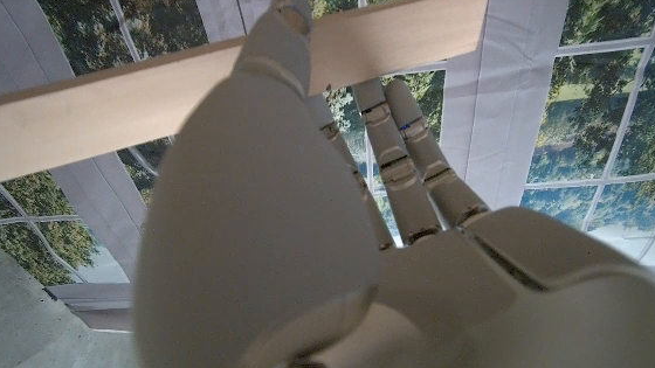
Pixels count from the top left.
- please estimate depth for the stick at (144, 94)
Spell it out. If something is missing from the image, reply "unknown".
- Twelve centimetres
- Could you tell me how far apart the spot at pixel (112, 180) and the spot at pixel (537, 168) really are? Spell it out.
- Seventy-eight centimetres
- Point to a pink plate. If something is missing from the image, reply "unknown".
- unknown
- Report the depth value at the spot at pixel (80, 64). Spell it out.
- Forty-one centimetres
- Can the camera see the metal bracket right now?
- No
